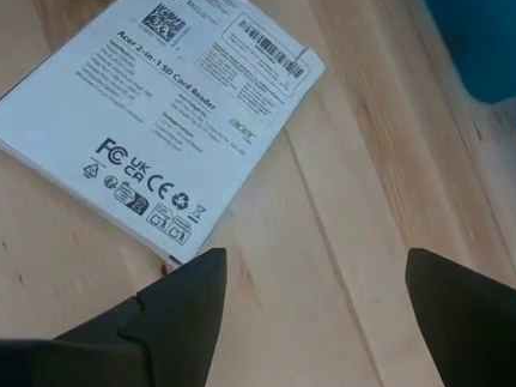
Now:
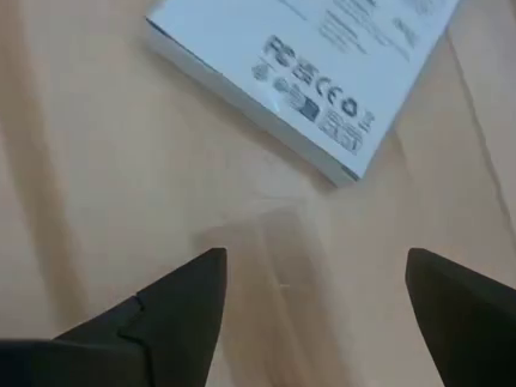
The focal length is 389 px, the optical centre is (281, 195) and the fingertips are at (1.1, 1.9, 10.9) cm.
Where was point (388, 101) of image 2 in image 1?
[220, 193]
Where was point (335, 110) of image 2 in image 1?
[165, 204]
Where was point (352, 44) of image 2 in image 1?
[187, 143]
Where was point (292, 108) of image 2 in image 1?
[120, 203]
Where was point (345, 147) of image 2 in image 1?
[172, 238]
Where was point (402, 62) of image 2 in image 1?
[238, 158]
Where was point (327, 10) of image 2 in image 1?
[163, 112]
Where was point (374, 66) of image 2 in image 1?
[208, 163]
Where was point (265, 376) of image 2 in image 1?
out of view
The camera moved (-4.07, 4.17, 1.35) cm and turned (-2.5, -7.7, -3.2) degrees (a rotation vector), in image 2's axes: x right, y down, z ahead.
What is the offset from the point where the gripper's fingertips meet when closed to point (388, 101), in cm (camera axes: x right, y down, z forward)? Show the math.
In image 1: (220, 193)
Lens distortion: small
Without the rotation = (220, 193) rotated by (2.5, 7.7, 3.2) degrees = (273, 174)
Shift in x = 273 - 388 = -115 px
Pixels from centre = 273 - 281 = -8 px
Depth = (focal length * move right - pixels from centre * move ahead) / shift = (389 * (-4.07) - (-8) * 1.35) / (-115) = (-1583.23 - (-10.8)) / (-115) = -1572.43 / (-115) = 13.7 cm
Right of the camera = (x - centre x) * depth / focal length = (388 - 281) * 13.7 / 389 = 3.8 cm
Down from the camera = (y - centre y) * depth / focal length = (101 - 195) * 13.7 / 389 = -3.3 cm
From the fingertips = (right, down, depth) - fingertips = (3.8, -3.3, 13.7) - (1.1, 1.9, 10.9) = (2.7, -5.2, 2.8) cm
Between the fingers? no
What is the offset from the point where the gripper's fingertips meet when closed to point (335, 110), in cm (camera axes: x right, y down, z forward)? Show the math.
In image 1: (165, 204)
Lens distortion: small
Without the rotation = (165, 204) rotated by (2.5, 7.7, 3.2) degrees = (220, 182)
Shift in x = 220 - 335 = -115 px
Pixels from centre = 220 - 281 = -61 px
Depth = (focal length * move right - pixels from centre * move ahead) / shift = (389 * (-4.07) - (-61) * 1.35) / (-115) = (-1583.23 - (-82.35)) / (-115) = -1500.88 / (-115) = 13.1 cm
Right of the camera = (x - centre x) * depth / focal length = (335 - 281) * 13.1 / 389 = 1.8 cm
Down from the camera = (y - centre y) * depth / focal length = (110 - 195) * 13.1 / 389 = -2.9 cm
From the fingertips = (right, down, depth) - fingertips = (1.8, -2.9, 13.1) - (1.1, 1.9, 10.9) = (0.7, -4.8, 2.2) cm
Between the fingers? no
